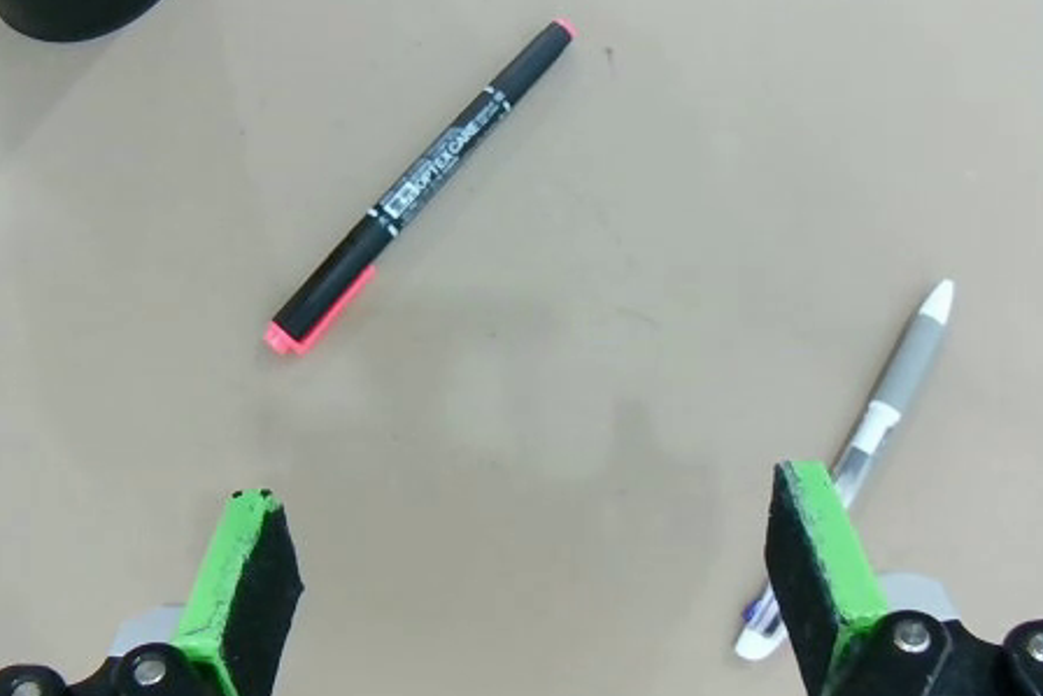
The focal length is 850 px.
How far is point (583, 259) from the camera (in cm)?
25.5
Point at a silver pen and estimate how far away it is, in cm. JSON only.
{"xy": [864, 436], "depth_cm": 25.5}
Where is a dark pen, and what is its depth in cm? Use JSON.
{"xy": [422, 185], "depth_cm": 24.1}
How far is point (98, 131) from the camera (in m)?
0.238
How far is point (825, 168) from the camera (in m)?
0.269
